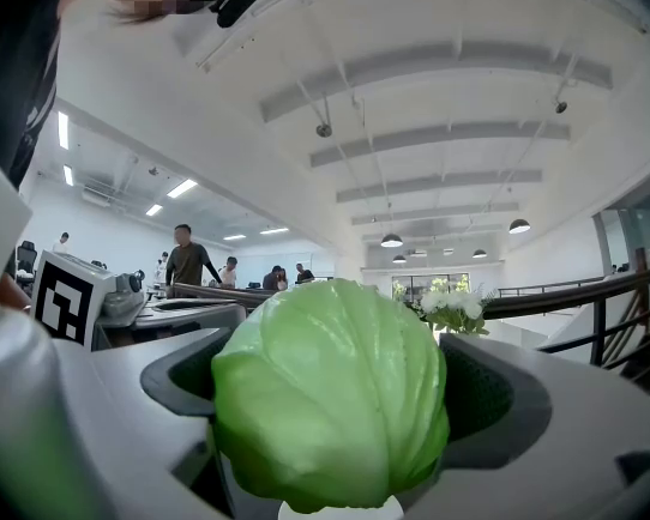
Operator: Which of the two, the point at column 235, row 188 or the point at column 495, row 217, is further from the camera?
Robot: That's the point at column 495, row 217.
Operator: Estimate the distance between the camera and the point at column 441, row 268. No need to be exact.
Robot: 5.7 metres, roughly.
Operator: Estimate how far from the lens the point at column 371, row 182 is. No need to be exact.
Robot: It's roughly 4.3 metres from the lens.
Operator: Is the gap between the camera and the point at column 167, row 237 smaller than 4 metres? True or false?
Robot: False.
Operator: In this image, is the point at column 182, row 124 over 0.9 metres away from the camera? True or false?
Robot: True.
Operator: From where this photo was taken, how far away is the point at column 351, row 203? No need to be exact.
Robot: That's 5.1 metres.
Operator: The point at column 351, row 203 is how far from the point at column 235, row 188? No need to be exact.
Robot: Just about 3.7 metres.
